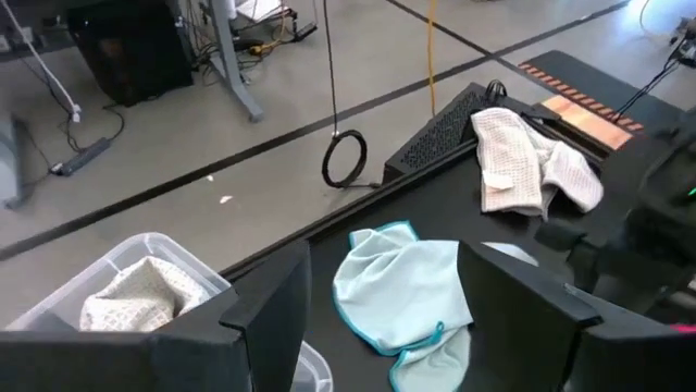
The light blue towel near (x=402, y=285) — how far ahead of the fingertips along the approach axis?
roughly 12.1 in
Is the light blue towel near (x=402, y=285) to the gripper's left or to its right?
right
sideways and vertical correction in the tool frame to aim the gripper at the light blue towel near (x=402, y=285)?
right by 2.3 in / down by 8.4 in
